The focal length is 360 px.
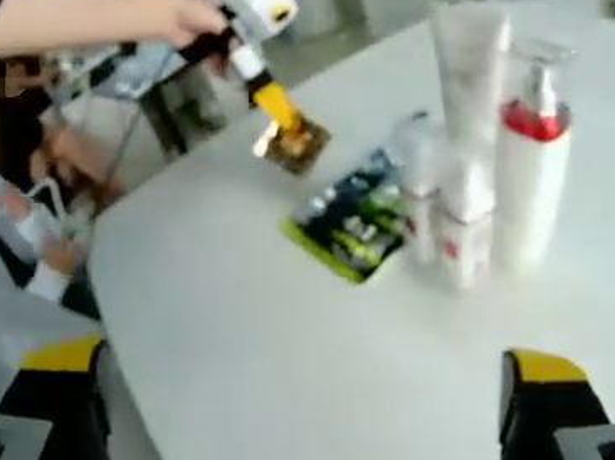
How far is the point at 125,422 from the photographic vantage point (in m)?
0.241

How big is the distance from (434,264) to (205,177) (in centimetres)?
33.1

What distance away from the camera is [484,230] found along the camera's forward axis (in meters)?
0.204

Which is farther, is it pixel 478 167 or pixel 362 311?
pixel 362 311

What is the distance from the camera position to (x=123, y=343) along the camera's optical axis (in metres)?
0.296

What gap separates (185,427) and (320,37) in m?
3.878

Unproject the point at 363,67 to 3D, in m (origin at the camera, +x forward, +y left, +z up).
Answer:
(0.615, -0.108, 0.302)

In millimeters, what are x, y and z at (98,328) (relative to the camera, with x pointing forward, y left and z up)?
(320, 217, -110)

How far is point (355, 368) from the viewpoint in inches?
9.12

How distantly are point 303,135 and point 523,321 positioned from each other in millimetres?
266

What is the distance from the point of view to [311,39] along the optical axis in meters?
3.420

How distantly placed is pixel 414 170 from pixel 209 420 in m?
0.222

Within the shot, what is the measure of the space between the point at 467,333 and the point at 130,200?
477 millimetres

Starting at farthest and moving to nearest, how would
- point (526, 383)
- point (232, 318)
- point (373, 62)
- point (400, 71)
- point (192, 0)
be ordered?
point (373, 62) > point (400, 71) > point (192, 0) > point (232, 318) > point (526, 383)

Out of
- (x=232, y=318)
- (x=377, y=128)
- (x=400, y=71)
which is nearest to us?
(x=232, y=318)

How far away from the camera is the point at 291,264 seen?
0.317 meters

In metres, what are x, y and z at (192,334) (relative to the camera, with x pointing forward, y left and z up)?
(0.287, 0.097, -0.092)

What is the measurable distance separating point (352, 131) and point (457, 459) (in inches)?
15.47

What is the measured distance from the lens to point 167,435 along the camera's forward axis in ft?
0.727

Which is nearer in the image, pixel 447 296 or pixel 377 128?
pixel 447 296

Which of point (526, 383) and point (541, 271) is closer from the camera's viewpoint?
point (526, 383)

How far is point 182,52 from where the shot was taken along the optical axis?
0.368 metres

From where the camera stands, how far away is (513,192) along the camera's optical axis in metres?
0.205
